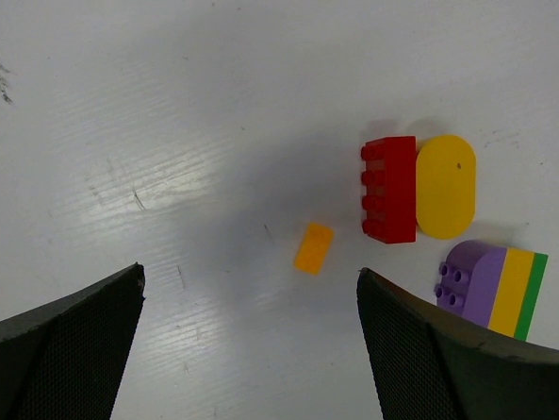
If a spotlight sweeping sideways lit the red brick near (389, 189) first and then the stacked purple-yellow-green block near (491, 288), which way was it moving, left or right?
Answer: right
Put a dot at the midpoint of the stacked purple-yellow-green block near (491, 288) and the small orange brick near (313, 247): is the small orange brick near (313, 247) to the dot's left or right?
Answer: left
